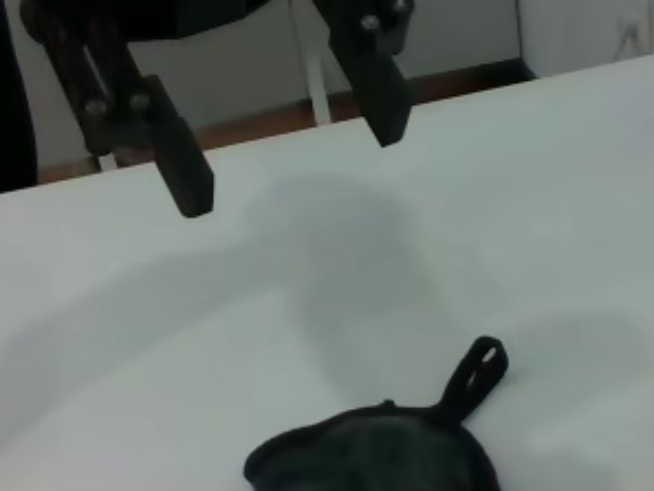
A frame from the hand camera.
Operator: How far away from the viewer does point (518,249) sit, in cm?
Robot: 62.7 centimetres
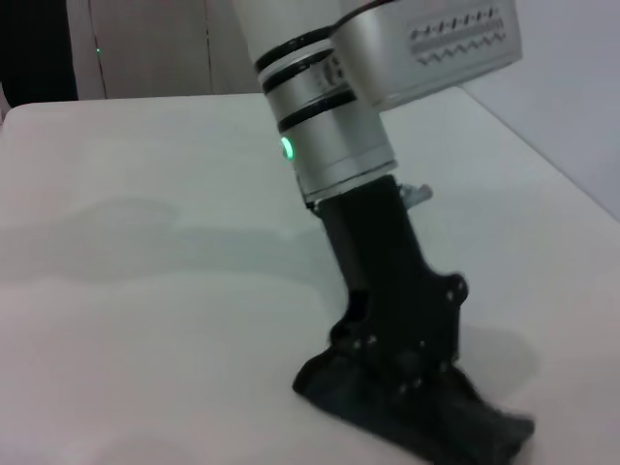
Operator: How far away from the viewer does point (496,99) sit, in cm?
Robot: 74.5 centimetres
